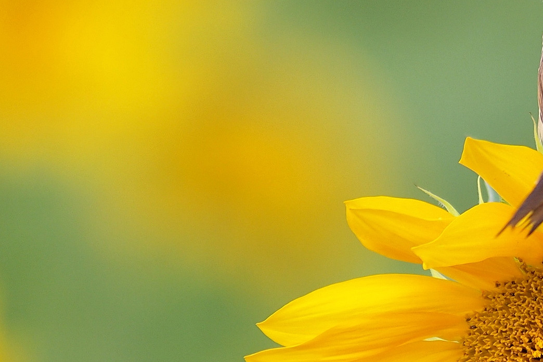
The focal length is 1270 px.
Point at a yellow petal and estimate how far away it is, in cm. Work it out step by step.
Position in the image: (366, 321)
Edges: (245, 359), (479, 293)
Apparent size = √((479 − 245)² + (359 − 293)²) = 243 px
Actual size ≈ 5.1 cm
Depth = focal length × actual size ÷ apparent size = 1270 × 5.1 ÷ 243 = 26.7 cm
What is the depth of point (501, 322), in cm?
27.5
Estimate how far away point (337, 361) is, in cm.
26.6
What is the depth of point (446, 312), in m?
0.276
